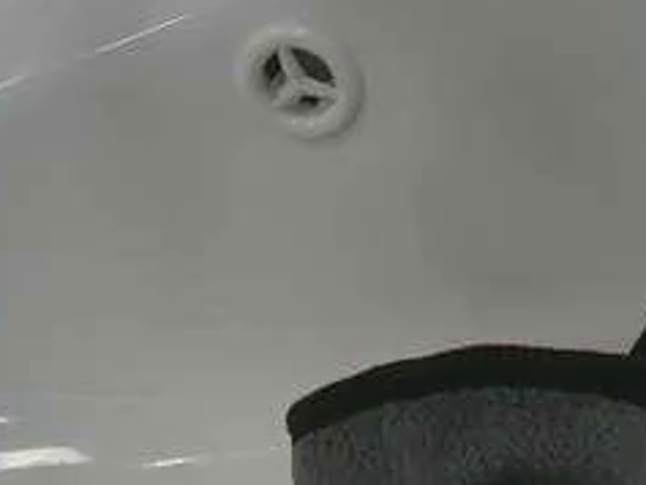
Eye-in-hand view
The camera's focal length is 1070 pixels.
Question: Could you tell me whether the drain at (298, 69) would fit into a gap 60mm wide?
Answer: yes

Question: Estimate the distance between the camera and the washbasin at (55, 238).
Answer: roughly 293mm

